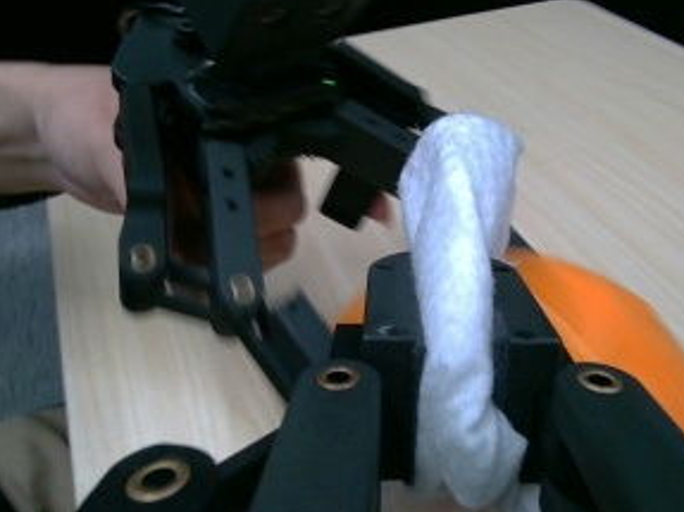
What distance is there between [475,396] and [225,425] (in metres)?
0.188

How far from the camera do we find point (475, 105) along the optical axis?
1.418ft

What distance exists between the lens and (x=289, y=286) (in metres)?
0.296

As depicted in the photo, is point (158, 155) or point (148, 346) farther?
point (148, 346)

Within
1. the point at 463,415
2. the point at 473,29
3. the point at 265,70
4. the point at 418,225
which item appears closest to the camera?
the point at 463,415

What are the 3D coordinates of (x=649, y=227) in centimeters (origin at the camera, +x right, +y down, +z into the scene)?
(19.8, -1.8, 31.7)

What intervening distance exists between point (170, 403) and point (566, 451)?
216 millimetres

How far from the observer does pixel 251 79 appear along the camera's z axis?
0.158 metres

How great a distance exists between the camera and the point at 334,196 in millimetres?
207

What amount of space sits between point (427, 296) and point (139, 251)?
0.236 ft

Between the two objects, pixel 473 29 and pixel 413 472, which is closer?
pixel 413 472

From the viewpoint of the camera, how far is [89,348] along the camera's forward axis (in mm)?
271

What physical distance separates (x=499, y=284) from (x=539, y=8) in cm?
61.6

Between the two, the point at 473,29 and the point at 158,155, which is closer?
the point at 158,155

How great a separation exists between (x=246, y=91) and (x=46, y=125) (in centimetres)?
11.1

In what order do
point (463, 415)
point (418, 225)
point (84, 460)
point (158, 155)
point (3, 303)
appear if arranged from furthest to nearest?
point (3, 303)
point (84, 460)
point (158, 155)
point (418, 225)
point (463, 415)

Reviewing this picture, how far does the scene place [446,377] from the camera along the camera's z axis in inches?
2.92

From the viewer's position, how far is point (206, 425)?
0.238 metres

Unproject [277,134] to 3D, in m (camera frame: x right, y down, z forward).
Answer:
(-0.020, -0.038, 0.163)

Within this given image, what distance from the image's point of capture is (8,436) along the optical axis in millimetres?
331

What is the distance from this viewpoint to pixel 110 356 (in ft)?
0.880

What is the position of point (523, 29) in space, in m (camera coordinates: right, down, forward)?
(0.196, -0.246, 0.545)

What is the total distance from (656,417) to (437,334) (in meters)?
0.031
